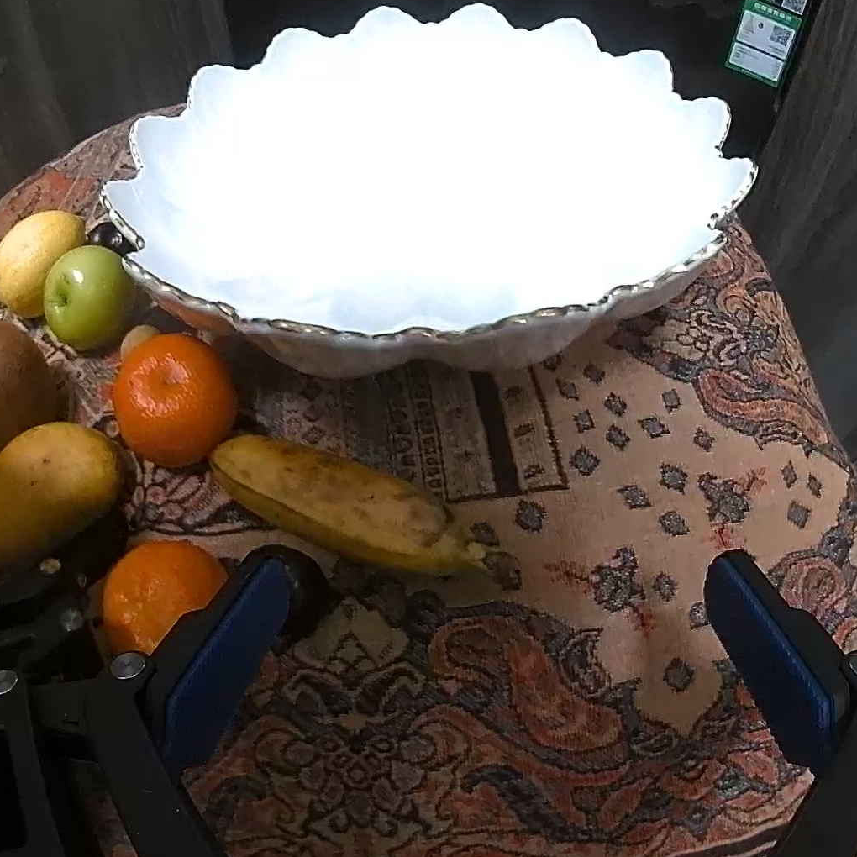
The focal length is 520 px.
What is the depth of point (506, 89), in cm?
27.9
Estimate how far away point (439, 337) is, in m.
0.13
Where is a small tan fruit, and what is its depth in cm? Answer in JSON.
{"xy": [56, 480], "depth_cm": 13.2}
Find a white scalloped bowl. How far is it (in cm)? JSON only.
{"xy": [467, 191], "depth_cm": 24.9}
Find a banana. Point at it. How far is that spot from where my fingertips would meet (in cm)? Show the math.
Where the fingertips would meet: pixel (499, 546), depth ≈ 12.9 cm
Banana: pixel (336, 502), depth ≈ 14.2 cm
Forward = object depth - fingertip depth = 14.2 - 12.9 = 1.3 cm
Right of the fingertips ≈ -4.7 cm
Down from the fingertips ≈ -0.8 cm
Total distance = √(forward² + right² + down²) = √(1.3² + (-4.7)² + (-0.8)²) = 4.9 cm
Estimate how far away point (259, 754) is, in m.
0.12
